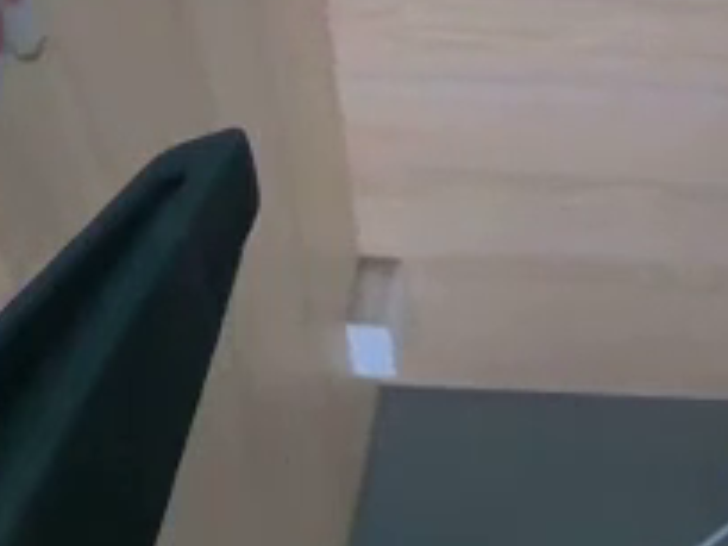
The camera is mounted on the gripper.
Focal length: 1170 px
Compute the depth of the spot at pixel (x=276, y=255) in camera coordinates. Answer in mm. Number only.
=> 865
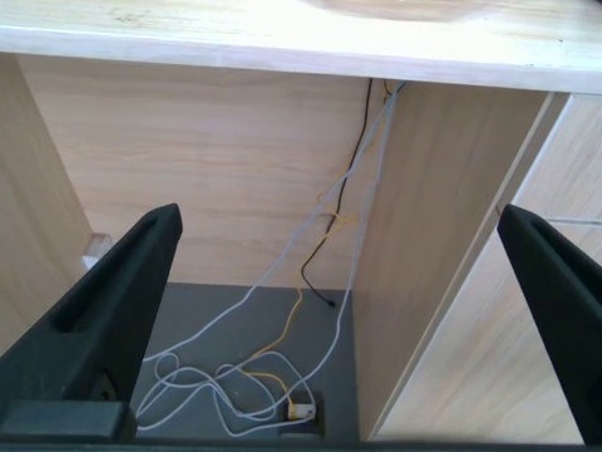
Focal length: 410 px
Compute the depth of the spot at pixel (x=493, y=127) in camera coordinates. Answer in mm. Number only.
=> 407
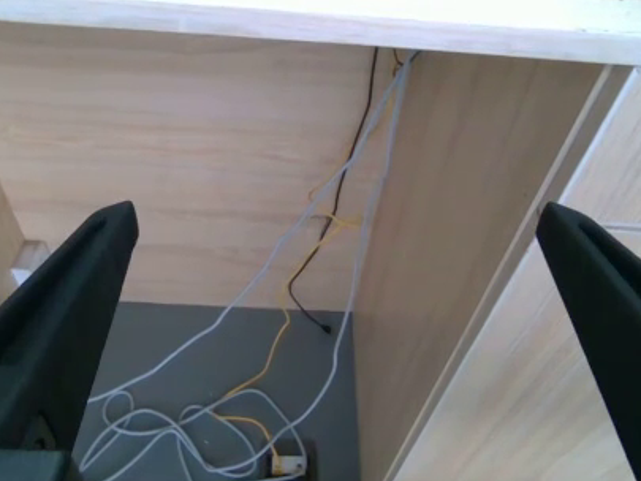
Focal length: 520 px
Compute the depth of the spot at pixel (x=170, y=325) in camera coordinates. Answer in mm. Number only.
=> 1264
